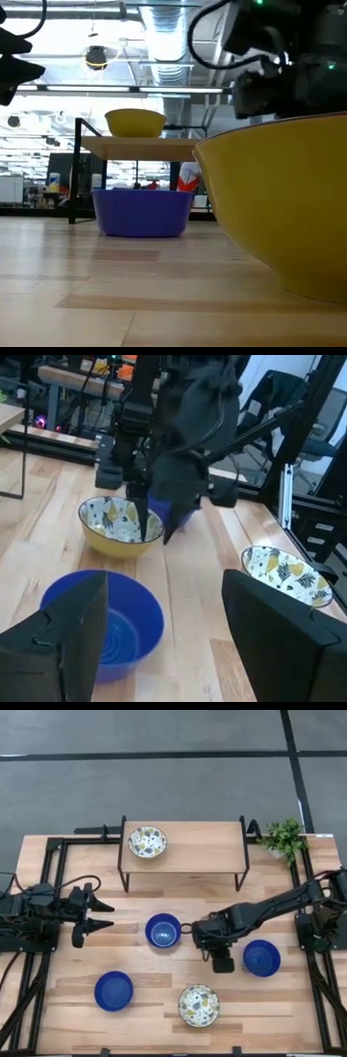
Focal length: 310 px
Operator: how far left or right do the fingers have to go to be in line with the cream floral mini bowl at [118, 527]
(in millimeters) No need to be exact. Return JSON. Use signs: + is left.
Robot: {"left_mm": 46}
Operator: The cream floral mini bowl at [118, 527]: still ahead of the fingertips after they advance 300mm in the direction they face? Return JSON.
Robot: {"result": true}
